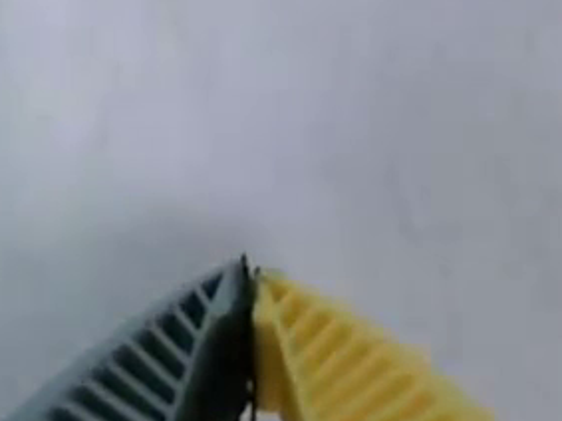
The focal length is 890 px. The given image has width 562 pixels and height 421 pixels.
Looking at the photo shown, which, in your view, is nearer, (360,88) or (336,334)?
(336,334)

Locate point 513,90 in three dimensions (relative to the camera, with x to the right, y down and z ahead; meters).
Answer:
(0.038, -0.019, 0.143)

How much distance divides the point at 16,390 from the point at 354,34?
3.07 inches

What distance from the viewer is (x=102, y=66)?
0.149m

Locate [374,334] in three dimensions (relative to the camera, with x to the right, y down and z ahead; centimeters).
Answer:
(1.2, 1.5, 11.4)

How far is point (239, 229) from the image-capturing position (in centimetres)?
14.5

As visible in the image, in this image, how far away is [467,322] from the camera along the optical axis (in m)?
0.141

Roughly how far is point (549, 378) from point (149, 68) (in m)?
0.080

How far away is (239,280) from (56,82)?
1.92 inches

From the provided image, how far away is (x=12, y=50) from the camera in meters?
0.151

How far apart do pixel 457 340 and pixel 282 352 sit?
0.038m

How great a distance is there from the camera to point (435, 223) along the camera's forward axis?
0.142 metres

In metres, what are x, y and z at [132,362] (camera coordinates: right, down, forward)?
(-0.018, 0.018, 0.109)

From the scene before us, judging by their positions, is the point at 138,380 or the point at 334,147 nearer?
the point at 138,380

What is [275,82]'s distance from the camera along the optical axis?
0.481 feet

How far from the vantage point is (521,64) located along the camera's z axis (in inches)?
5.66

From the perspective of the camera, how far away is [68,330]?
0.145m

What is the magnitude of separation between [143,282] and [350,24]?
5.4 cm

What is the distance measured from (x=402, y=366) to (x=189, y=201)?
0.169 ft

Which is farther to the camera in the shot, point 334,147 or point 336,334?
point 334,147

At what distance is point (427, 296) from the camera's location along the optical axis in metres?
0.141
